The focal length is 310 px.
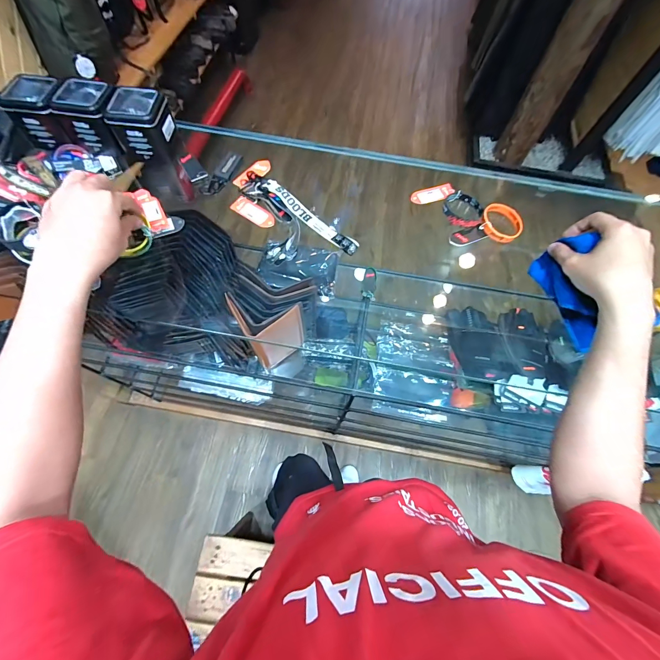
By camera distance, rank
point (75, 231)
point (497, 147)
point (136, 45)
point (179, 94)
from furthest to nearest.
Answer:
1. point (497, 147)
2. point (179, 94)
3. point (136, 45)
4. point (75, 231)

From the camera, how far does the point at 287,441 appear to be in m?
1.442

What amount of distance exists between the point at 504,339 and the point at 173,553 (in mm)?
1454

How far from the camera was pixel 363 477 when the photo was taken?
1.425 metres

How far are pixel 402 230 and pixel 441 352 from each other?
115.5 centimetres

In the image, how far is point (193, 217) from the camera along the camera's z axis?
71.9cm

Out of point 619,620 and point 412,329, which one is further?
point 412,329

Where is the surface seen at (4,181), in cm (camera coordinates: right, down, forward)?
(-45.3, -20.6, 43.1)

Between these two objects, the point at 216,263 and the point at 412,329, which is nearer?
the point at 216,263

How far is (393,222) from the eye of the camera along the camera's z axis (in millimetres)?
2027

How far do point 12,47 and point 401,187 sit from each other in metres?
1.996

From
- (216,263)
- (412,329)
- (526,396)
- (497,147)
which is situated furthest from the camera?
(497,147)

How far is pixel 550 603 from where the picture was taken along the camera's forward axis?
0.725 feet

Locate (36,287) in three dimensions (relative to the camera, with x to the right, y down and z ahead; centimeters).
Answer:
(-28.7, -4.2, 30.4)

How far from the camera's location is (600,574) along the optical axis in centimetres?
27.7

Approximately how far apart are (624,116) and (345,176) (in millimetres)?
1620

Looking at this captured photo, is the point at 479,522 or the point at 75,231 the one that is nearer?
the point at 75,231

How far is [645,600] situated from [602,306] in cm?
27.2

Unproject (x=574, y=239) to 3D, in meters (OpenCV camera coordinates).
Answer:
(0.326, -0.120, 0.412)

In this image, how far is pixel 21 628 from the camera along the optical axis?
17.8cm

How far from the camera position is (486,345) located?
0.884 m

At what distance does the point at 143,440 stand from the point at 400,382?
1.241m

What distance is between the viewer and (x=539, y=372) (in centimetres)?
82.8
